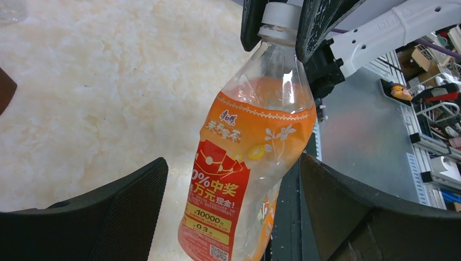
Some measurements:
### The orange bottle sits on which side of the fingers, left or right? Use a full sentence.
Relative to the end effector, the orange bottle falls on the right.

